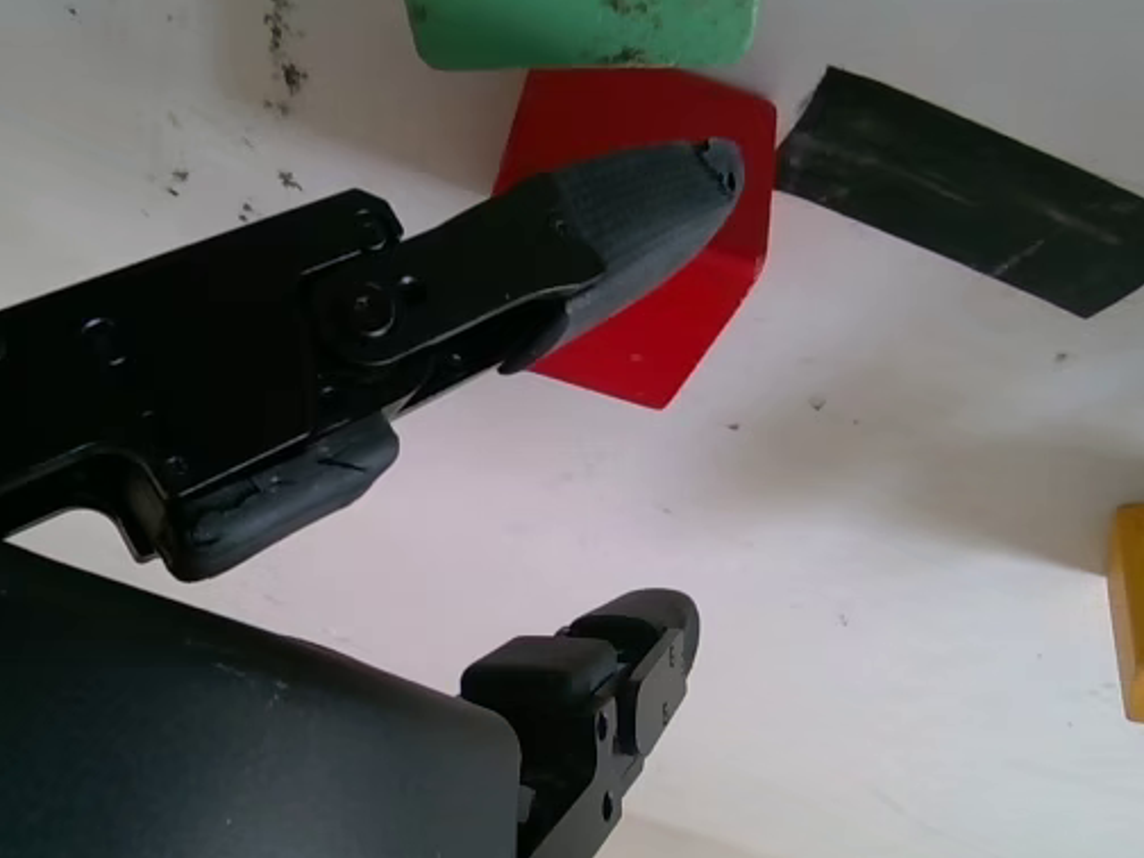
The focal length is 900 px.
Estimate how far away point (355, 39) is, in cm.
18.6
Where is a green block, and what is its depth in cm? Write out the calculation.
Location: (484, 10)
Endpoints: (409, 12), (754, 12)
Apparent size = 754 - 409 = 345 px
Physical size ~ 4.7 cm
Depth = focal length * physical size / apparent size = 900 * 4.7 / 345 = 12.3 cm
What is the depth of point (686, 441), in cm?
27.9
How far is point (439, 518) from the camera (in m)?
0.358
